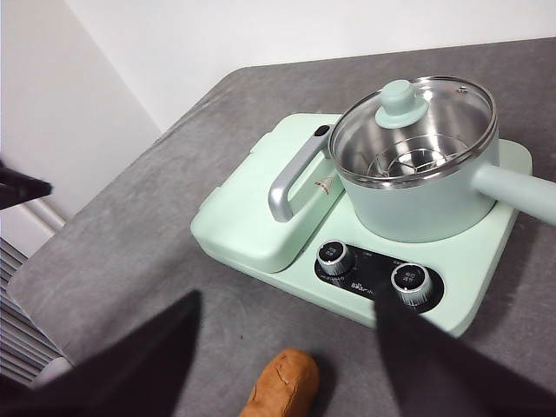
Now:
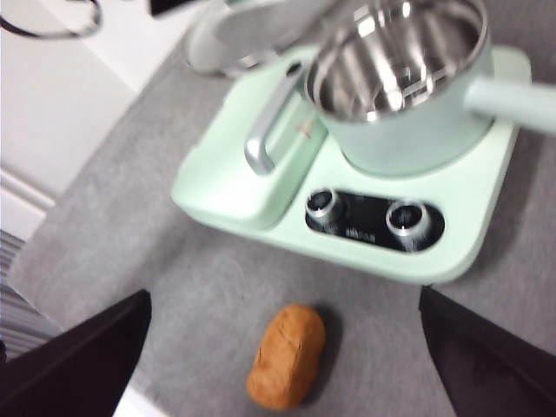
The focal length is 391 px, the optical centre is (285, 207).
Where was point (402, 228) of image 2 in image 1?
[405, 288]
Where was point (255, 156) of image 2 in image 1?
[277, 203]
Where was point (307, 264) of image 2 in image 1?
[308, 312]
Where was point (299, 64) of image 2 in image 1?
[327, 127]
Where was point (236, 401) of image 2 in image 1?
out of view
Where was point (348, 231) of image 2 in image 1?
[354, 284]
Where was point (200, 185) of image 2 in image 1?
[219, 222]
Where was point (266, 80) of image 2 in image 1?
[294, 136]
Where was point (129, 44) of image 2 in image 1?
[164, 86]
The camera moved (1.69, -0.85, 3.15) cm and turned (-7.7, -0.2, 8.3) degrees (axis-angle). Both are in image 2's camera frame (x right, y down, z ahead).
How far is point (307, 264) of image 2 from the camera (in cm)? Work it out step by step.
In image 1: (308, 312)
Lens distortion: small
With the camera's turn undone = (308, 312) rotated by (7.7, 0.2, -8.3) degrees = (320, 253)
Parallax in x = 320 - 307 = 13 px
Pixels from centre = 320 - 285 = 35 px
Depth = (focal length · move right - pixels from centre · move ahead) / parallax = (391 · 1.69 - 35 · 3.15) / 13 = (660.79 - 110.25) / 13 = 550.54 / 13 = 42.3 cm
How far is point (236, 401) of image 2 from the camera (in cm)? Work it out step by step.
In image 1: out of view, so can't triangulate
Estimated depth ≈ 38.8 cm
